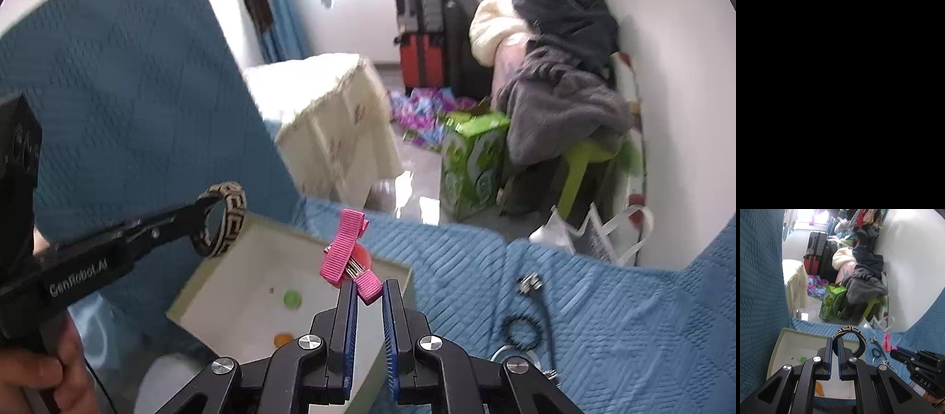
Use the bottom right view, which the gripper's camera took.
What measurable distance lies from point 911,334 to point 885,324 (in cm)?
34.9

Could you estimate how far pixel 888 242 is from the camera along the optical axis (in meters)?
0.942

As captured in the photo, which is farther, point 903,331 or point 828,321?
point 828,321

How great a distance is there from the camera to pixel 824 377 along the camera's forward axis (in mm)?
64

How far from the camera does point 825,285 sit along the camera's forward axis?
4.720ft

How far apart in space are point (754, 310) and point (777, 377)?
170mm

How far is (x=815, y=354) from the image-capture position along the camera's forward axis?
320 millimetres

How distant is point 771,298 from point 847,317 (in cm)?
89.9

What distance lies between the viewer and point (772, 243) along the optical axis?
144 millimetres

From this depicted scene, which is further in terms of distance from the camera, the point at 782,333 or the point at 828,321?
the point at 828,321

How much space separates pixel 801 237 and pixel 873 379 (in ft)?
7.513

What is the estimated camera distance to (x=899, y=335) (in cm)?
57.2

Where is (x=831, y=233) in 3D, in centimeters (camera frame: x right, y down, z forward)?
(-16.5, -143.7, 135.3)

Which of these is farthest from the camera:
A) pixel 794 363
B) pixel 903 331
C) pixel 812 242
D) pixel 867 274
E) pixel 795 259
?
pixel 795 259

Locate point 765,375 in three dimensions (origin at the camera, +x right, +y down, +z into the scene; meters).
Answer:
(-0.200, 0.169, 0.151)

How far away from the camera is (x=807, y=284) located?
0.744 metres

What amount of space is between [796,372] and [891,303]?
100.4cm

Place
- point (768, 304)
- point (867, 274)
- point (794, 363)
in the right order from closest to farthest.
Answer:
point (768, 304)
point (794, 363)
point (867, 274)

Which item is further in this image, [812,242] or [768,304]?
[812,242]

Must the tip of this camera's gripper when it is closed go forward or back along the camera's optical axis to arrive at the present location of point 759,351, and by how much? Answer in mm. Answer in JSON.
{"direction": "forward", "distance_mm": 21}

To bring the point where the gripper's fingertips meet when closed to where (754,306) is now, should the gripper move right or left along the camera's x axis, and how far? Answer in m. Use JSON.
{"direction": "left", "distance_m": 0.169}

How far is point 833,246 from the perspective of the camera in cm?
119.4

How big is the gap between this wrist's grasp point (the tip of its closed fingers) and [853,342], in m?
0.176

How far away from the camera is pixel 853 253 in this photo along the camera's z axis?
0.954m

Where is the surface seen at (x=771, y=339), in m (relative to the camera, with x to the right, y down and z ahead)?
(-0.207, 0.081, 0.224)

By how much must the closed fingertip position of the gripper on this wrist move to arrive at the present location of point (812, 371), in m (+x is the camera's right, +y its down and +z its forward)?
(-0.011, 0.006, -0.068)

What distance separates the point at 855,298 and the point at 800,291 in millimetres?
453
